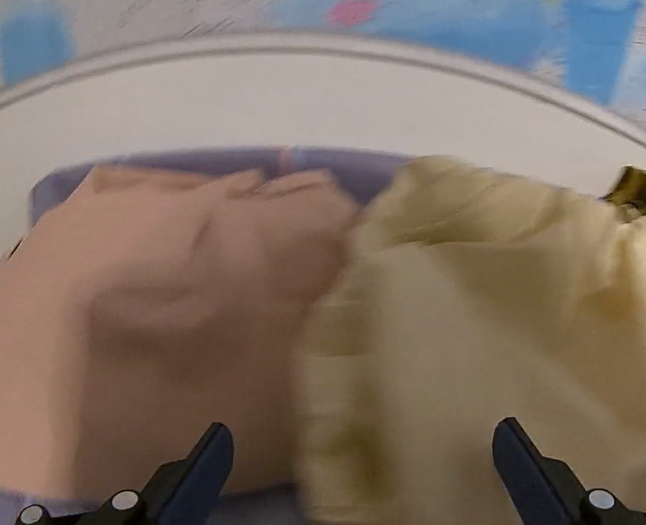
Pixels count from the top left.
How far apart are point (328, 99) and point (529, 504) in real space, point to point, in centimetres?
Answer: Around 31 centimetres.
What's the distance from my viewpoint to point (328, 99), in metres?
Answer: Around 0.30 metres.
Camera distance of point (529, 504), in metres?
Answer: Around 0.07 metres.
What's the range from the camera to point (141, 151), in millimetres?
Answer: Around 315 millimetres.
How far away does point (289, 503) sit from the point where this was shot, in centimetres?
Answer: Around 14 centimetres.
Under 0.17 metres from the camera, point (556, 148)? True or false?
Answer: False.
